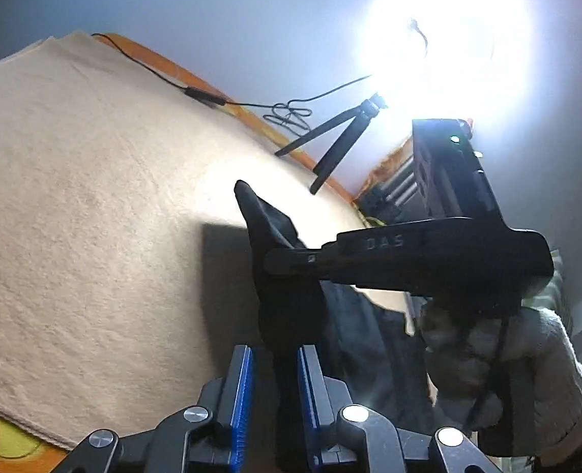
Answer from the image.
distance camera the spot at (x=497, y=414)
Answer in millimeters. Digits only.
87
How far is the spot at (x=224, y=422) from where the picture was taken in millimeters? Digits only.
69
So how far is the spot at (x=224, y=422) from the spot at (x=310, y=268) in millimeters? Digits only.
119
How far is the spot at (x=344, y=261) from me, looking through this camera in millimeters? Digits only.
171
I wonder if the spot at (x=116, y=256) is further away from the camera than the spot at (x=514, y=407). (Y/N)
Y
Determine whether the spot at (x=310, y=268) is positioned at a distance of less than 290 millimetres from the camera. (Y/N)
Y
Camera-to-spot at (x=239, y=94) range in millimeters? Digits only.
521
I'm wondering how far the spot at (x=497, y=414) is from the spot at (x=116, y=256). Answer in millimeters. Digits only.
220
